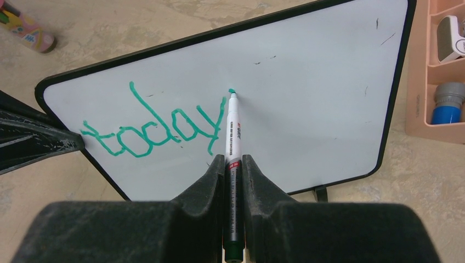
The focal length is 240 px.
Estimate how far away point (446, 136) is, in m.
0.295
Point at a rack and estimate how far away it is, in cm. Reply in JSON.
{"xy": [433, 72], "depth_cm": 30.7}
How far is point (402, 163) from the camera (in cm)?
31.3
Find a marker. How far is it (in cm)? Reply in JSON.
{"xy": [231, 132], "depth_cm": 16.4}
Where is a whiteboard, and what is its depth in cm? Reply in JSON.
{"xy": [307, 82], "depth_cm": 20.3}
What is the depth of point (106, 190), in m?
0.352
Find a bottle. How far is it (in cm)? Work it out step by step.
Position in the image: (28, 28)
Endpoints: (17, 36), (31, 18)
Size in pixels = √((31 − 17)² + (36 − 18)²) = 23 px
Actual size ≈ 3.8 cm
Distance from the camera = focal length × actual size / size in pixels = 240 × 3.8 / 23 = 39.7 cm
